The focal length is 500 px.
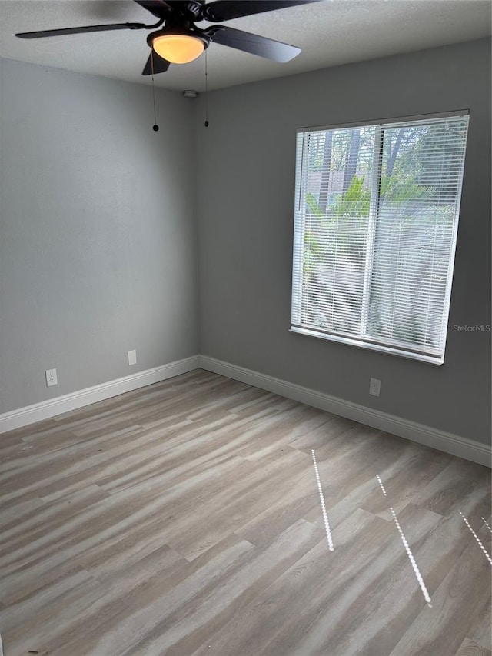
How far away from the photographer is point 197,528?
249 cm

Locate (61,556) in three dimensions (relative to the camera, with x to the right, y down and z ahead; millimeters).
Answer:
(-840, 1041, 2293)

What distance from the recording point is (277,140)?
3779mm

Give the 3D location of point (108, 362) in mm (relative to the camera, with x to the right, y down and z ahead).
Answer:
(-1108, 279, 4059)

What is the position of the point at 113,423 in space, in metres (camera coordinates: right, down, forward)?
(-0.96, 0.69, 3.63)

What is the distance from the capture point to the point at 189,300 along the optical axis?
15.1 feet

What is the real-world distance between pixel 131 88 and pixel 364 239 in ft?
6.94

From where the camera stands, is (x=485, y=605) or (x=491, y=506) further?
(x=491, y=506)

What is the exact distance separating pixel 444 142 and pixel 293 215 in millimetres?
1192

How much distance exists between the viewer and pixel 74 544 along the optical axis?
237cm

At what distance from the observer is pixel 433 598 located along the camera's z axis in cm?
206

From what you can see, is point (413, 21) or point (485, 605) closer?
point (485, 605)

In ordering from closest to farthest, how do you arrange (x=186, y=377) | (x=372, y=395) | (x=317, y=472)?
(x=317, y=472), (x=372, y=395), (x=186, y=377)

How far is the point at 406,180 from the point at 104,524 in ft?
8.58

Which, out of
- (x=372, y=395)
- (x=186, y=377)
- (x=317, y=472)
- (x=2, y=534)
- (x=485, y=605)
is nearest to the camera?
(x=485, y=605)

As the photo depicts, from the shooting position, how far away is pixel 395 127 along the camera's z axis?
3109mm

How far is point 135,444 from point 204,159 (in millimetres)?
2474

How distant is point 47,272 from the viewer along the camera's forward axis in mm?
3545

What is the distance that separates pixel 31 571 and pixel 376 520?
1642mm

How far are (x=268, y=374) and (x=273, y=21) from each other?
2587 mm

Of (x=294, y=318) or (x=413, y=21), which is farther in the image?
(x=294, y=318)

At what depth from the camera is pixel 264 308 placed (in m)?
4.15

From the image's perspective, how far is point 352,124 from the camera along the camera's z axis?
3287mm
